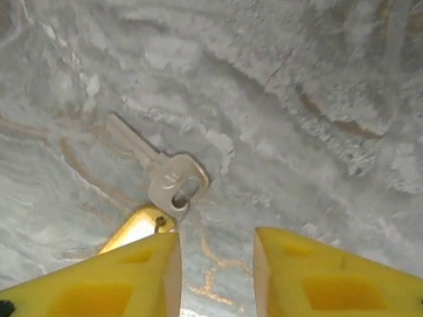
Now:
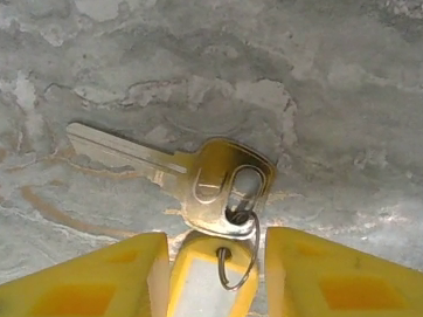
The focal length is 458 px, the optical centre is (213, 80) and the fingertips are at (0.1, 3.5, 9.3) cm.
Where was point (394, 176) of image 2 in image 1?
[270, 214]
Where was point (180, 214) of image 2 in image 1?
[146, 189]
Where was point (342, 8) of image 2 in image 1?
[277, 114]
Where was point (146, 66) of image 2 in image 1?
[166, 100]
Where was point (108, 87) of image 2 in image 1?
[140, 102]
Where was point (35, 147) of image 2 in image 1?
[82, 118]
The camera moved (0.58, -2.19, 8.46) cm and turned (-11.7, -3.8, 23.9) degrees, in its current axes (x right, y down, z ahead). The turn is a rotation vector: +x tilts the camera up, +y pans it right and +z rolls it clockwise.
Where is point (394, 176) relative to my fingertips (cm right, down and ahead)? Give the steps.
In image 1: (270, 214)
Lens distortion: small
Without the rotation = (270, 214) rotated by (11.7, 3.8, -23.9) degrees = (328, 81)
Parallax in y = 81 - 176 = -95 px
Pixels from centre = 81 - 80 = 1 px
Depth = (focal length * move down - pixels from centre * move ahead) / parallax = (458 * (-2.19) - 1 * 8.46) / (-95) = (-1003.02 - 8.46) / (-95) = -1011.48 / (-95) = 10.6 cm
Right of the camera = (x - centre x) * depth / focal length = (394 - 213) * 10.6 / 458 = 4.2 cm
Down from the camera = (y - centre y) * depth / focal length = (176 - 80) * 10.6 / 458 = 2.2 cm
Offset = (right, down, depth) - fingertips = (4.2, 2.2, 10.6) - (0.1, 3.5, 9.3) = (4.1, -1.3, 1.3) cm
Would closing now pinch that exact spot? no
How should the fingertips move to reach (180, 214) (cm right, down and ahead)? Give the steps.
In image 1: (146, 189)
Lens distortion: small
Without the rotation = (146, 189) rotated by (11.7, 3.8, -23.9) degrees = (207, 107)
Parallax in y = 107 - 214 = -107 px
Pixels from centre = 107 - 80 = 27 px
Depth = (focal length * move down - pixels from centre * move ahead) / parallax = (458 * (-2.19) - 27 * 8.46) / (-107) = (-1003.02 - 228.42) / (-107) = -1231.44 / (-107) = 11.5 cm
Right of the camera = (x - centre x) * depth / focal length = (180 - 213) * 11.5 / 458 = -0.8 cm
Down from the camera = (y - centre y) * depth / focal length = (214 - 80) * 11.5 / 458 = 3.4 cm
Offset = (right, down, depth) - fingertips = (-0.8, 3.4, 11.5) - (0.1, 3.5, 9.3) = (-0.9, -0.1, 2.2) cm
Would closing now pinch that exact spot? no
